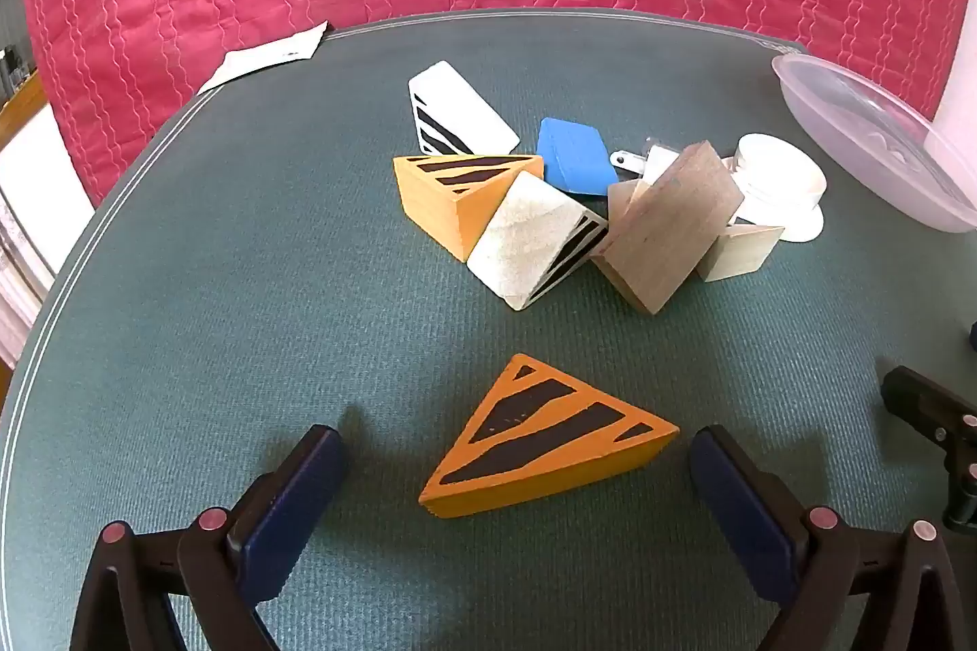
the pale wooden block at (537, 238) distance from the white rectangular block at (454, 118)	8.7cm
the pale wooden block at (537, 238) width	3.4cm
